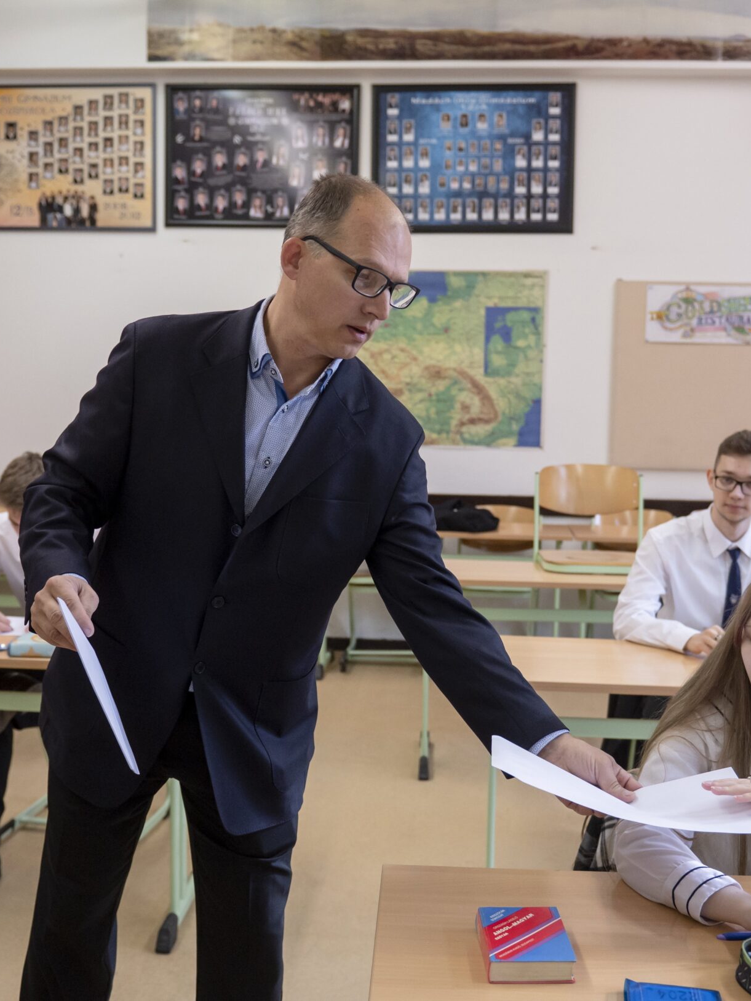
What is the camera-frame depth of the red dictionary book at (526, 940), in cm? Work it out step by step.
Edge pixels: (480, 946), (572, 946)
Actual size parallel to the image plane ≈ 10.6 cm
Apparent size = 572 − 480 = 92 px
Focal length ≈ 960 px
Distance = focal length × actual size / apparent size = 960 × 10.6 / 92 = 110.6 cm
